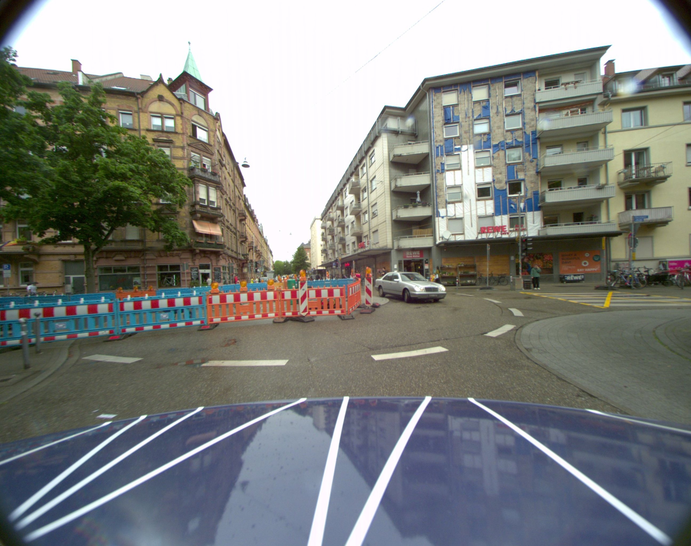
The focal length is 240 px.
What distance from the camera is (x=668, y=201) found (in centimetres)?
1810

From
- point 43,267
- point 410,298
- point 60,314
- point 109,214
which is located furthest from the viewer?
point 43,267

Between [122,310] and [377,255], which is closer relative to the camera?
[122,310]

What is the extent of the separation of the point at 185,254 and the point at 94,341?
62.6 ft

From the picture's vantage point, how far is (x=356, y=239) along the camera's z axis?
3604 centimetres

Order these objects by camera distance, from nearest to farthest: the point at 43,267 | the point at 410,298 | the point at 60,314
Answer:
the point at 60,314 < the point at 410,298 < the point at 43,267

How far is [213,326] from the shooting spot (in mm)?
7335

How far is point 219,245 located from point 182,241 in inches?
222

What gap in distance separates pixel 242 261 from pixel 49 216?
77.1 ft

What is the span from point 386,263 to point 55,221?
24792 millimetres

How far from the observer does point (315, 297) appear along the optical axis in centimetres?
787

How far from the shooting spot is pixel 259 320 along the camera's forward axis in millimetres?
7678

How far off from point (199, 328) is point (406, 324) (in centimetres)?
624

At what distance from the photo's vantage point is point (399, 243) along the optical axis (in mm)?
21703

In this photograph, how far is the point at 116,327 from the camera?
946cm

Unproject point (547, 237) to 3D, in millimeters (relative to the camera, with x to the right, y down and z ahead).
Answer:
(14538, -2775, 17607)

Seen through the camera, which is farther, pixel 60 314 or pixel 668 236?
pixel 668 236

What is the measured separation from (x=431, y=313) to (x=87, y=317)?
10.4 meters

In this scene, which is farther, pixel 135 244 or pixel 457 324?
pixel 135 244

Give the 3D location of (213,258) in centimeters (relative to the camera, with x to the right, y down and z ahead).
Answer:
(-1371, -177, 2505)

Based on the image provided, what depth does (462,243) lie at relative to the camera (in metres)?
18.8

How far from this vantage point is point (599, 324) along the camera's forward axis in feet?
22.0

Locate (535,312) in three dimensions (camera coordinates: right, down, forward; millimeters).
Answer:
(6981, 1342, 8979)
